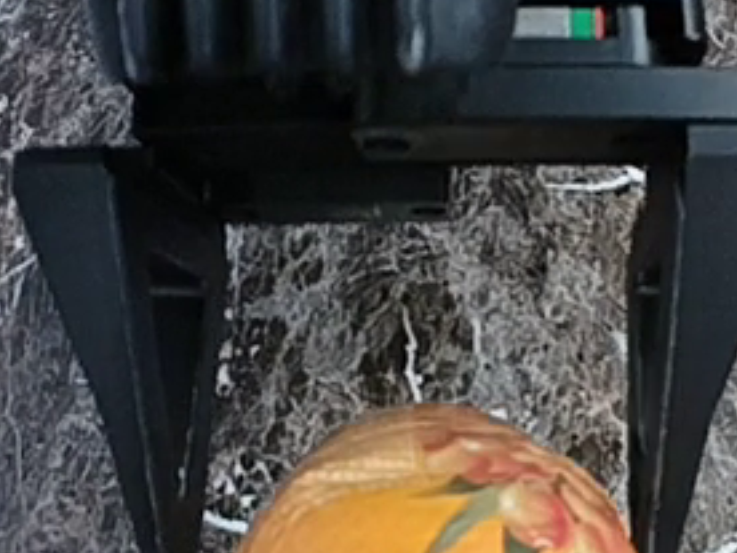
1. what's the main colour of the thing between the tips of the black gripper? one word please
orange
2. Estimate the distance from the camera to the spot at (70, 265). (Unit: mm) A rough figure will do.
145 millimetres.
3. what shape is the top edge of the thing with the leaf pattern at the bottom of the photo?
its top edge is rounded, like a dome.
4. Depth-wise, the spot located at (417, 532) or the spot at (519, 375): which comes first?
The spot located at (417, 532).
5. How far from the camera would you say the spot at (343, 386) is, in mm? A rough figure will do.
442 millimetres.
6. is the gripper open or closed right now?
the gripper is open.
